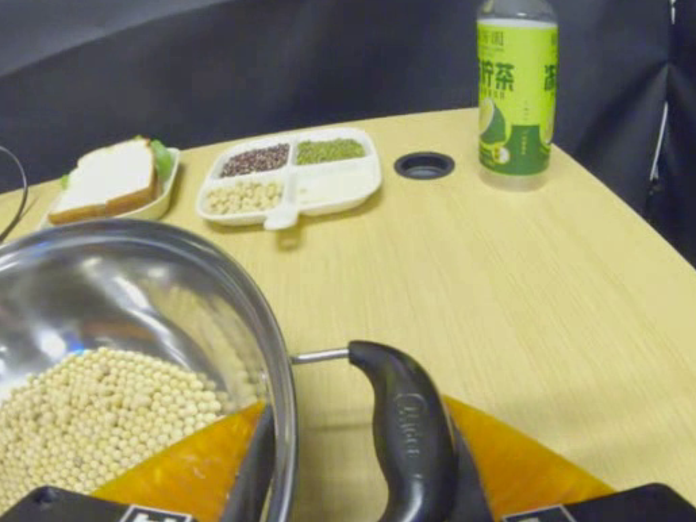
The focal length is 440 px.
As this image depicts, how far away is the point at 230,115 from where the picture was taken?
604mm

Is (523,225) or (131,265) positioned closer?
(131,265)

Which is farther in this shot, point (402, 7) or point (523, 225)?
point (402, 7)

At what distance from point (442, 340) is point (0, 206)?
1.966ft

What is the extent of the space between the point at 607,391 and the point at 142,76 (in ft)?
2.228

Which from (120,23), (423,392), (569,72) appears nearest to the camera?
(423,392)

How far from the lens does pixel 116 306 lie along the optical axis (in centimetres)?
22.4

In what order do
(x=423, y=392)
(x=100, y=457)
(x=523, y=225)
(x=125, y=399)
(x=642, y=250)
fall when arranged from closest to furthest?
(x=423, y=392) < (x=100, y=457) < (x=125, y=399) < (x=642, y=250) < (x=523, y=225)

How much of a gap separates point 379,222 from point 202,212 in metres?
0.144

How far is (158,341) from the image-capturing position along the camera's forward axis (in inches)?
8.63

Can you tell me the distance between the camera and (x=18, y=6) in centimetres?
41.2

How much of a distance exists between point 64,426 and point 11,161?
641 mm

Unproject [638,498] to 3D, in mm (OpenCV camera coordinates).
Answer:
(63, 60, 65)

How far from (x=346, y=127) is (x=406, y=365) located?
373 millimetres

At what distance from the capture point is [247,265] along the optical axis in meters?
0.297

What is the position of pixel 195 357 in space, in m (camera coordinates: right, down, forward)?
(-0.078, 0.057, 0.210)

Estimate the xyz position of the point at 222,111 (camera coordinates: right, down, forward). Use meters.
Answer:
(-0.188, -0.252, 0.597)

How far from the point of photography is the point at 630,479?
0.435 feet

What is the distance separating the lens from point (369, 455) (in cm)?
17.3

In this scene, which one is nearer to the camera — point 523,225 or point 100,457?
point 100,457

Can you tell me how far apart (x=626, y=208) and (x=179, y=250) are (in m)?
0.315

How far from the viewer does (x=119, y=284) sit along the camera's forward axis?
0.723 feet

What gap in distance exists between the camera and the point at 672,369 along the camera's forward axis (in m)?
0.171
